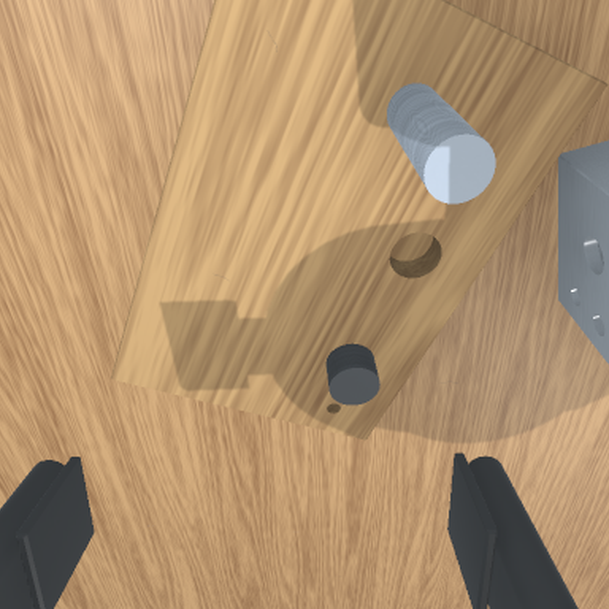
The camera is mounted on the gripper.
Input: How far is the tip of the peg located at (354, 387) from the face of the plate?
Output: Approximately 0.5 inches
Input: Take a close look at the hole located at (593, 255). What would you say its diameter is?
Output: Approximately 0.5 inches
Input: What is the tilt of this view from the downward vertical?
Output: Approximately 35 deg
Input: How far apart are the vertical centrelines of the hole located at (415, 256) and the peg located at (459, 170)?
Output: Approximately 1.9 inches
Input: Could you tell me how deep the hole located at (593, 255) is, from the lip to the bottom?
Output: Approximately 0.2 inches
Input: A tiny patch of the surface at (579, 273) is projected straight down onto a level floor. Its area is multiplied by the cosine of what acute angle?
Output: Approximately 90 deg
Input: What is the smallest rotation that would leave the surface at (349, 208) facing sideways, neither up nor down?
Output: Approximately 90 deg
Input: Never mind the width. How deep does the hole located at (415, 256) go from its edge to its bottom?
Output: Approximately 0.5 inches
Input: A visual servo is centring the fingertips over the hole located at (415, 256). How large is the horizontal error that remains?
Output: Approximately 1.9 inches
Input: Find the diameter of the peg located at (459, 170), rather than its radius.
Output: Approximately 0.6 inches
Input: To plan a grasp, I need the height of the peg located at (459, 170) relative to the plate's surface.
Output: Approximately 1.8 inches
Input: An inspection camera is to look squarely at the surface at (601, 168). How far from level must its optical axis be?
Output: Approximately 0 deg
